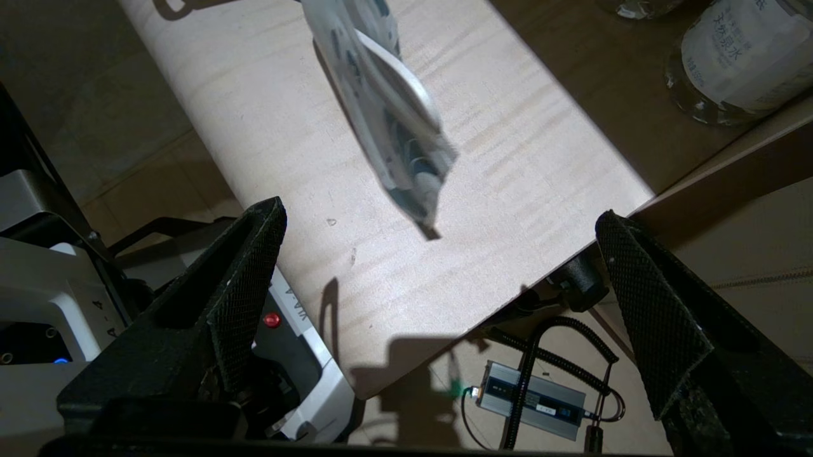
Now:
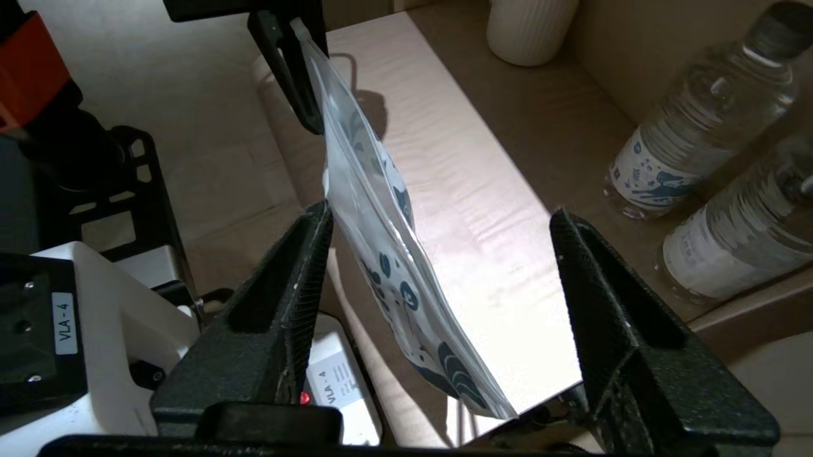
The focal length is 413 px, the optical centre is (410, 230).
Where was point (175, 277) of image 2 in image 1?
[42, 208]
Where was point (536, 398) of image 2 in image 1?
[521, 286]
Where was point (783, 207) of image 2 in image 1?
out of view
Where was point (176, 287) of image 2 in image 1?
[47, 222]
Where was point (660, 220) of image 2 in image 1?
[671, 19]
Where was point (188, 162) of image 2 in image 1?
[91, 80]
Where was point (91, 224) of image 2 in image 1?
out of view
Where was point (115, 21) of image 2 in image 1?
out of view
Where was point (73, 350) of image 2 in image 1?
out of view
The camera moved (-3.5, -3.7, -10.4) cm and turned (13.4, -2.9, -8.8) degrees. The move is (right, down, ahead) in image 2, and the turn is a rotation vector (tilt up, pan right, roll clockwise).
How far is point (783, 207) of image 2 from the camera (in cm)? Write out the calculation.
Same point in image 1: out of view, so can't triangulate
Depth ≈ 24.8 cm
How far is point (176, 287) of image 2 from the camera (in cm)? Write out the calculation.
Same point in image 1: (47, 222)
Lens distortion: small
With the camera's turn undone = (47, 222) rotated by (-13.4, 2.9, 8.8) degrees = (78, 265)
Parallax in x = 78 - 176 = -98 px
Pixels from centre = 78 - 410 = -332 px
Depth = (focal length × move right - pixels from centre × move ahead) / parallax = (413 × (-3.5) - (-332) × (-10.4)) / (-98) = (-1445.5 - 3452.8) / (-98) = -4898.3 / (-98) = 50.0 cm
